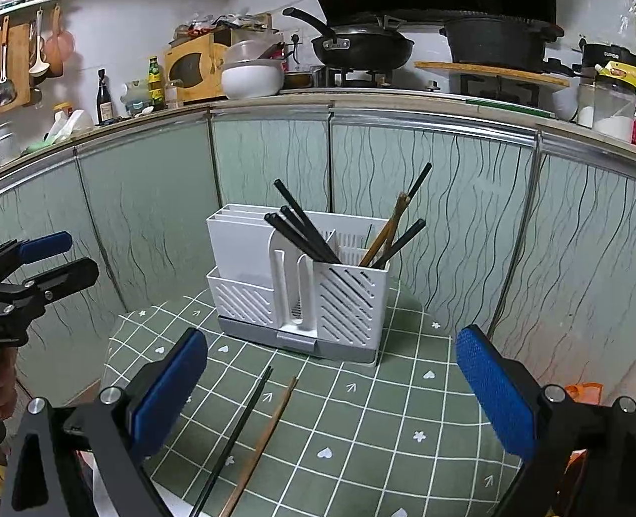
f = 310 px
### So how far away from us is pixel x=531, y=217 in this picture?
[A] 46.9 centimeters
[B] 79.7 centimeters
[C] 135.6 centimeters
[A] 46.9 centimeters

### Tell me how far into the scene pixel x=335, y=272 sits, measured from the camera.
[A] 33.2 centimeters
[B] 51.4 centimeters
[A] 33.2 centimeters

### Report the depth value at pixel x=228, y=201.
[A] 49.4 centimeters
[B] 98.5 centimeters
[C] 24.7 centimeters
[B] 98.5 centimeters

### Which has the larger distance to the camera, pixel x=446, y=313 or pixel x=267, y=314?
[A] pixel x=267, y=314
[B] pixel x=446, y=313
[B] pixel x=446, y=313

